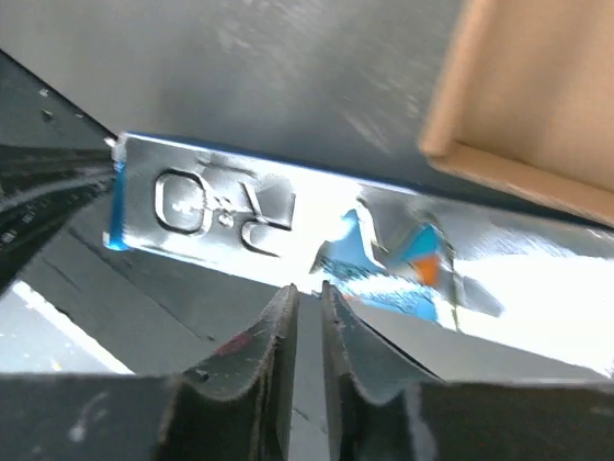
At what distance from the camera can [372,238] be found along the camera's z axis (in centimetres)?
14.4

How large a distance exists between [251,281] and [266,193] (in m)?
0.07

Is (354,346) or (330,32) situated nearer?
(354,346)

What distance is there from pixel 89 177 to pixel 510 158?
0.527ft

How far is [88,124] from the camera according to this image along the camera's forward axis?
0.715 ft

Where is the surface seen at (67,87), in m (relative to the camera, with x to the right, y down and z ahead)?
(-0.119, -0.071, 0.216)

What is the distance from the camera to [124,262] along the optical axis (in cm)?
23.3

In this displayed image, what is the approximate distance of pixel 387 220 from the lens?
14.0 centimetres

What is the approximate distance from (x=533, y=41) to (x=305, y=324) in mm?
150

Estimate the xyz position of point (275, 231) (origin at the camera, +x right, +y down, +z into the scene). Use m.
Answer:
(-0.011, 0.000, 0.155)

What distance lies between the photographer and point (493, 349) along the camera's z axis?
7.23 inches

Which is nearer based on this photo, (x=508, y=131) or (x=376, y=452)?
(x=376, y=452)

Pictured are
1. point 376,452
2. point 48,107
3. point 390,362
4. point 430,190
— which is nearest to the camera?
point 376,452

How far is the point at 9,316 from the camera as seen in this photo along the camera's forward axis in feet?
0.92

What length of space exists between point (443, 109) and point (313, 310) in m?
0.12

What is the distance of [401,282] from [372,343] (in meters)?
0.06

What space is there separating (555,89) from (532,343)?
0.287 ft

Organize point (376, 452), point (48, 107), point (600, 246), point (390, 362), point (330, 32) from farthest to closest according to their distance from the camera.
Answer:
point (48, 107) > point (330, 32) > point (600, 246) > point (390, 362) > point (376, 452)

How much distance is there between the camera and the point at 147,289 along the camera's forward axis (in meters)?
0.23

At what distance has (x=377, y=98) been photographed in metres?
0.17

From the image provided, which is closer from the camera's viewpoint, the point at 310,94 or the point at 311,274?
the point at 311,274

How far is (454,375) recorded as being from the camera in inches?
7.60

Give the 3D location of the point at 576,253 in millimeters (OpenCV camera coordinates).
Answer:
(81, 7, 126)
